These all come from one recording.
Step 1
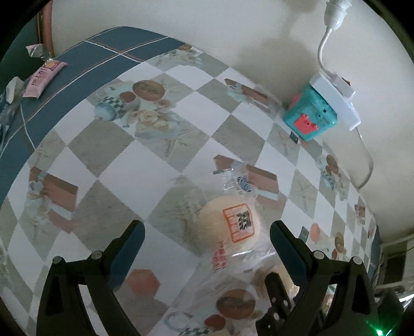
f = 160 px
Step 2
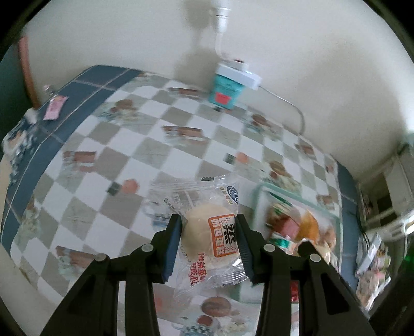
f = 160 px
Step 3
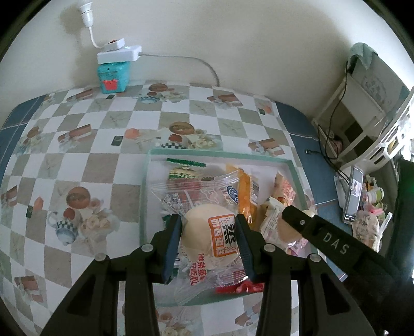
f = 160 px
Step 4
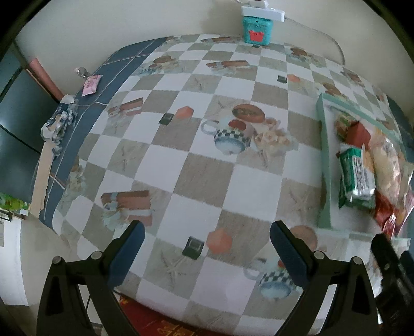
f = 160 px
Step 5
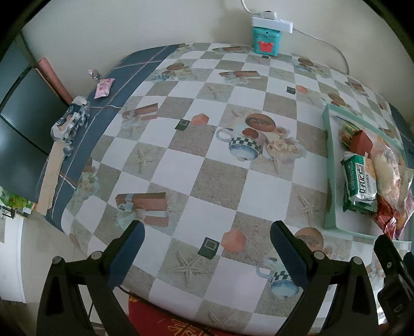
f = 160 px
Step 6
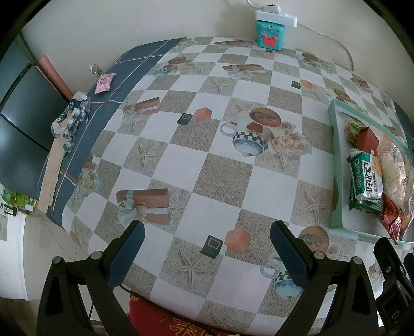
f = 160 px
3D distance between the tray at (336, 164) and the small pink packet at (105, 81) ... 579 mm
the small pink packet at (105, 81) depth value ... 332 mm
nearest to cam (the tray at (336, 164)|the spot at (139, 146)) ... the tray at (336, 164)
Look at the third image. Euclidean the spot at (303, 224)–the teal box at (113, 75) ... 461 mm
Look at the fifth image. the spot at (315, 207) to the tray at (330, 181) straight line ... 46 mm
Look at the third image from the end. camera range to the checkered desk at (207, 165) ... 210 mm
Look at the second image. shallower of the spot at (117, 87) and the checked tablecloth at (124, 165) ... the checked tablecloth at (124, 165)
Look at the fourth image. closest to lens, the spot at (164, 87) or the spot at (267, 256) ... the spot at (267, 256)
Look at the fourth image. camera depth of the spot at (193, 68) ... 292 mm
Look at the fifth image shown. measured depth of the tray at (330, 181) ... 181 mm
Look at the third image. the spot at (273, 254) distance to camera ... 68 mm
